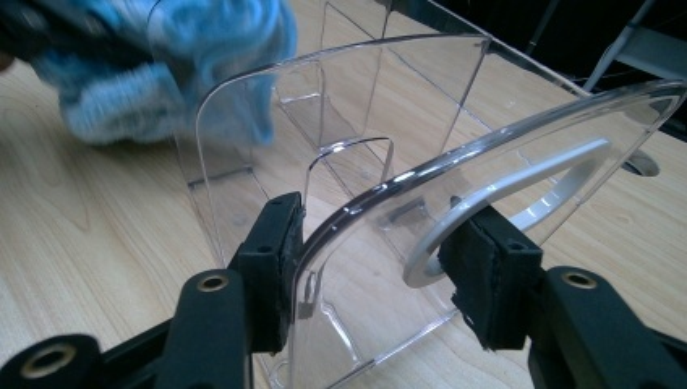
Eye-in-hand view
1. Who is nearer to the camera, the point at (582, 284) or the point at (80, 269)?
the point at (582, 284)
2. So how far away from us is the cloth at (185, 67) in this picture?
~19.8 cm
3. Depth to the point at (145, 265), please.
~20.0 cm
